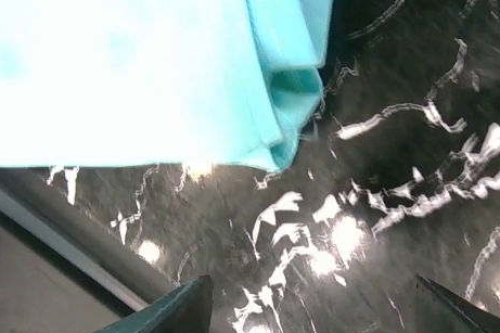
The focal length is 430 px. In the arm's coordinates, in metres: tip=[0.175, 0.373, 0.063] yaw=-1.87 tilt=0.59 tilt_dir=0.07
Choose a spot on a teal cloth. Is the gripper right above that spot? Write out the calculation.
Teal cloth: at (109, 65)
Where the gripper would land: (337, 237)
Gap right in the picture ≈ -0.072 m
Gap up in the picture ≈ 0.074 m
Picture right, in the arm's axes = (cos(yaw), sin(yaw)) = (cos(-1.87), sin(-1.87)) = (-0.295, -0.956)
Picture up, in the arm's axes = (-sin(yaw), cos(yaw)) = (0.956, -0.295)
Move = gap right × picture right + gap up × picture up = -0.072 × (-0.295, -0.956) + 0.074 × (0.956, -0.295) = (0.092, 0.047) m
Goal = tip + move = (0.175, 0.373) + (0.092, 0.047) = (0.267, 0.420) m
Length of the move = √(0.092² + 0.047²) = 0.103 m
Lined up (within 0.02 m)? 0.103 ≥ 0.02, so no
